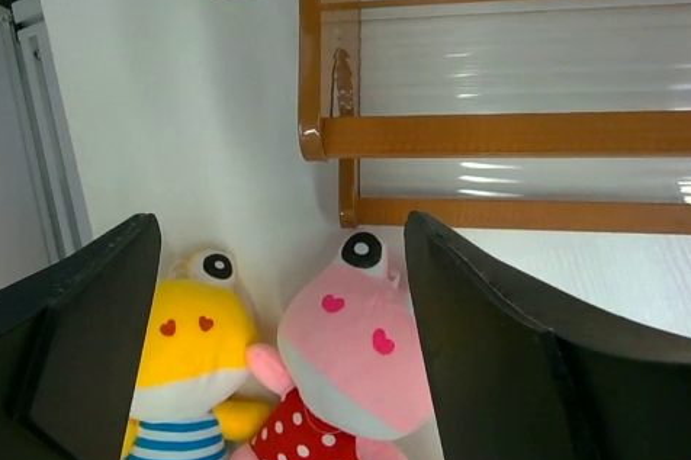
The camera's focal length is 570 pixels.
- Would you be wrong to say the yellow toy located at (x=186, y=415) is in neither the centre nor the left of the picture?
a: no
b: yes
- b
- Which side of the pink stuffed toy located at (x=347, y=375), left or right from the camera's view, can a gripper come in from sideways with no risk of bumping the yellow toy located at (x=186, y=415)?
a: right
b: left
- a
